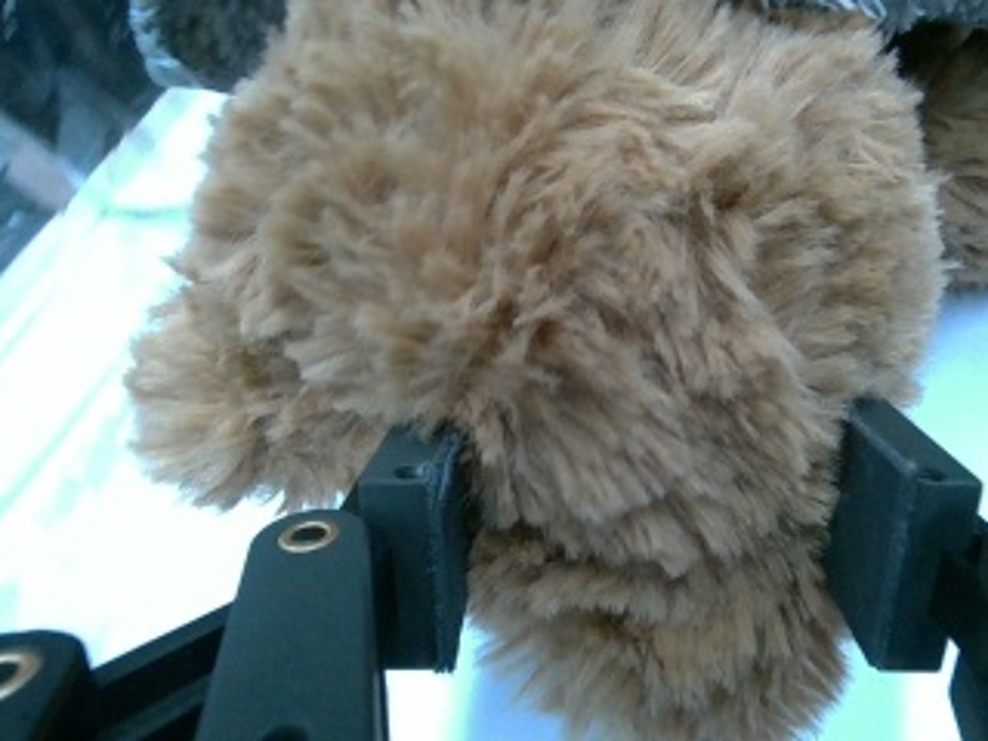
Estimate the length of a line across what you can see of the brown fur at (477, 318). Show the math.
Actual span ≈ 9.4 cm
Opposite edges: (186, 245), (844, 411)
Apparent span = √((844 − 186)² + (411 − 245)²) = 679 px
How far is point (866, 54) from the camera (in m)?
0.089
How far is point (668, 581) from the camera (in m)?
0.086
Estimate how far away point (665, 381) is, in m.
0.078
